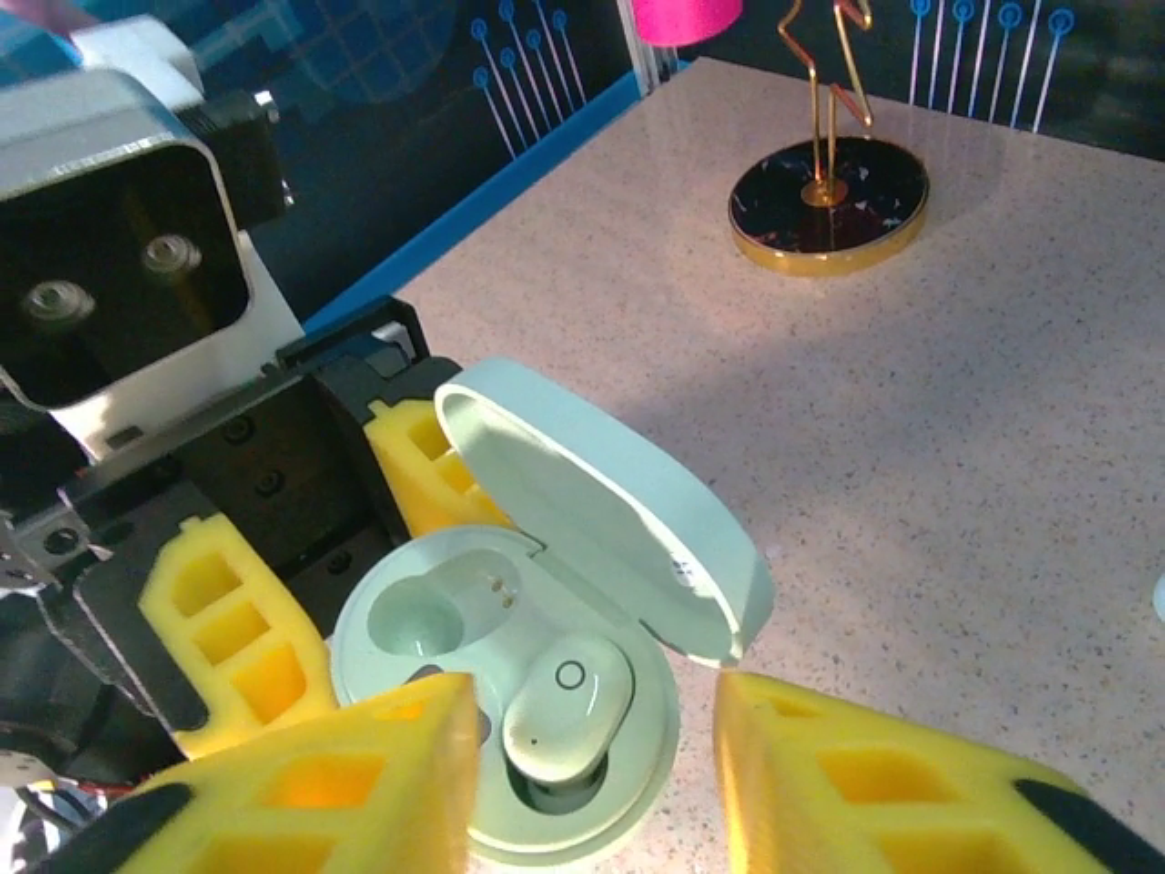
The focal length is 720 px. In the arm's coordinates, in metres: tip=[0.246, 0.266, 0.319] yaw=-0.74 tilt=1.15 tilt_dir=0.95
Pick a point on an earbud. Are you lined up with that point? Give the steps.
Earbud: pixel (565, 718)
Spot straight below the gripper: (602, 716)
Error right in the image ≈ -0.004 m
Error up in the image ≈ 0.000 m
Image right, in the arm's axes = (cos(yaw), sin(yaw)) = (cos(-0.74), sin(-0.74)) = (0.738, -0.674)
Image up, in the arm's axes = (-sin(yaw), cos(yaw)) = (0.674, 0.738)
Move = error right × image right + error up × image up = -0.004 × (0.738, -0.674) + 0.000 × (0.674, 0.738) = (-0.003, 0.003) m
New position = tip + move = (0.246, 0.266) + (-0.003, 0.003) = (0.243, 0.269) m
Length of the move = √((-0.003)² + 0.003²) = 0.004 m
Lined up (within 0.02 m)? 0.004 < 0.02, so yes
